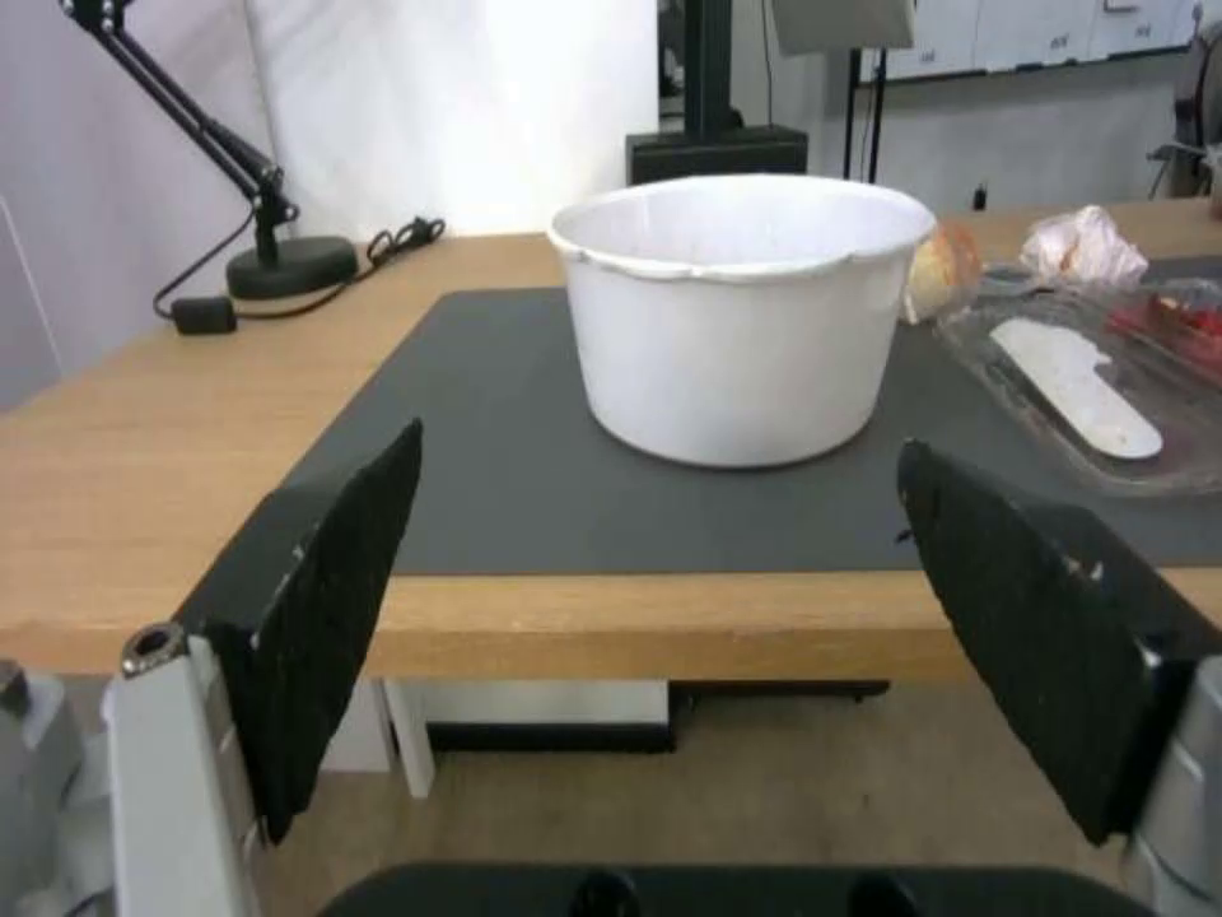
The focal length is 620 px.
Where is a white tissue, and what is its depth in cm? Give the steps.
Pixel: (1080, 246)
Opposite edges: (1028, 238), (1135, 248)
Span in pixels = √((1135 − 1028)² + (248 − 238)²) = 107 px
Actual span ≈ 8.7 cm
Distance from the camera = focal length × actual span / span in pixels = 620 × 8.7 / 107 = 50.4 cm
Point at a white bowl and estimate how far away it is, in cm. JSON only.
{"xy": [736, 297], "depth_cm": 29.5}
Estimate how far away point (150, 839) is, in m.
0.06
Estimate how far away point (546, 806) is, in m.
1.19
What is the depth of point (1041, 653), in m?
0.09
